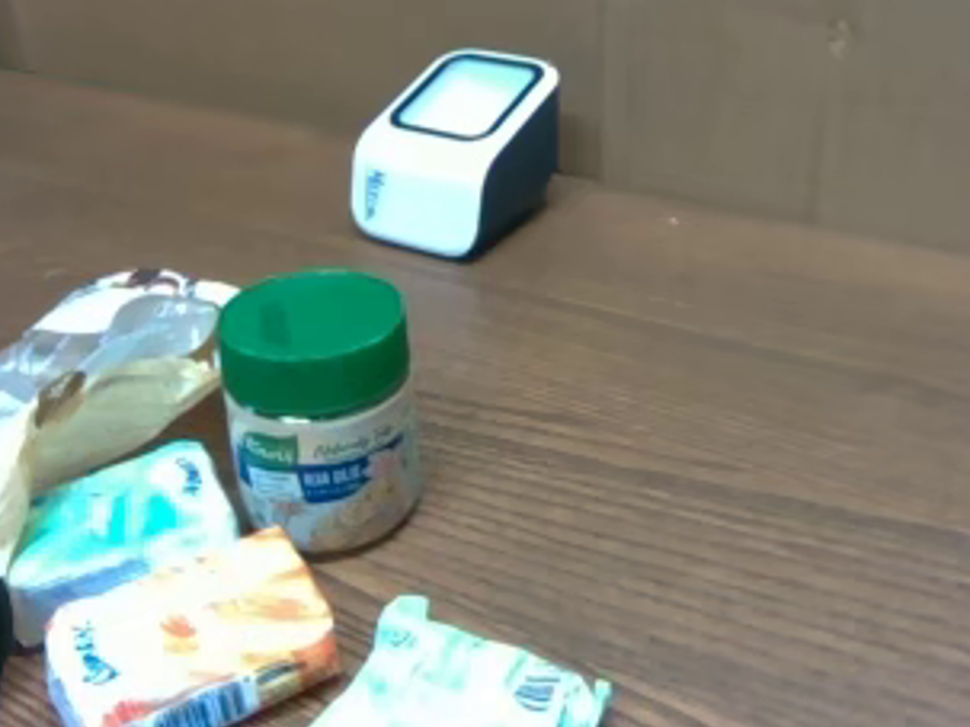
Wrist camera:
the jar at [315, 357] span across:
6.3 centimetres
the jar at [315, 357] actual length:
9.9 centimetres
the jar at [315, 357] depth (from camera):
33.9 centimetres
